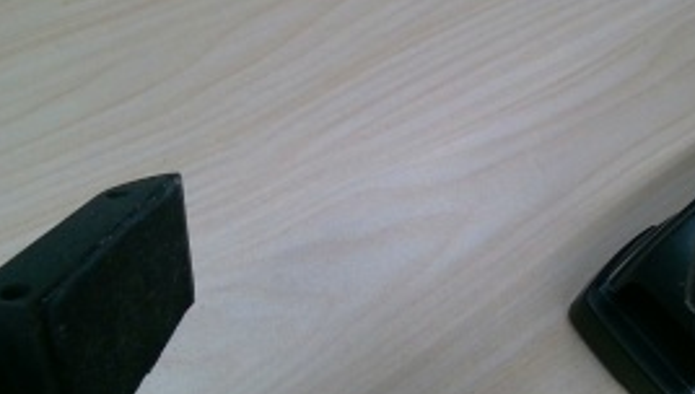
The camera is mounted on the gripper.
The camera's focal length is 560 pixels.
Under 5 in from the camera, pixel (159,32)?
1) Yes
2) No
2
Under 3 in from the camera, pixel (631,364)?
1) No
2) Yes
1
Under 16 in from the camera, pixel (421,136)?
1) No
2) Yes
2
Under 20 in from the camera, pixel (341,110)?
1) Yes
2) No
1
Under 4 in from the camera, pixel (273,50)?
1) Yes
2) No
2
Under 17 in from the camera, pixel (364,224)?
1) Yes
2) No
1
